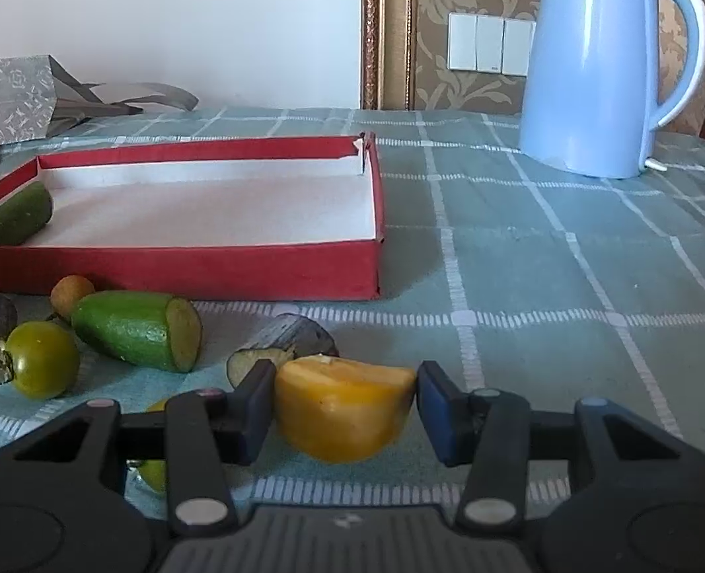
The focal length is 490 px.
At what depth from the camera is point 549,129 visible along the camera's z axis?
18.40 inches

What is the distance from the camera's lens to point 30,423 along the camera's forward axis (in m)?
0.171

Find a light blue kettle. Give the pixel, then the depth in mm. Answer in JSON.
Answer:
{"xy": [599, 64], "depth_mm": 412}

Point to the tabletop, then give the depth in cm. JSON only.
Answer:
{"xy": [593, 295], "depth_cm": 26.7}

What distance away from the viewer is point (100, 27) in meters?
0.755

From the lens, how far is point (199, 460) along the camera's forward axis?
0.233 feet

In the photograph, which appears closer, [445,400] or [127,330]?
[445,400]

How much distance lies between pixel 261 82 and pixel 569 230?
654 mm

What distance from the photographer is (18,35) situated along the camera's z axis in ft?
2.464

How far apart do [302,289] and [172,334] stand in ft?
0.251

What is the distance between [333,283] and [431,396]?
0.142 metres

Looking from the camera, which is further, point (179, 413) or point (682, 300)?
point (682, 300)

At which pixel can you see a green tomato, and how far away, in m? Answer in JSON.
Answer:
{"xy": [42, 359], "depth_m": 0.177}

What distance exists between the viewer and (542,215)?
364mm

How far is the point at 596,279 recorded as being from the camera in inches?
11.11

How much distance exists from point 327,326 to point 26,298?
186 mm

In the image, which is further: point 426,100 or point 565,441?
point 426,100

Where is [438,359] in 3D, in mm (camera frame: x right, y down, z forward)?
(39, 34, 223)

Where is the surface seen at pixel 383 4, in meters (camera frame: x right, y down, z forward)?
(0.048, -0.418, 0.650)

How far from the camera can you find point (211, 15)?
0.751 meters
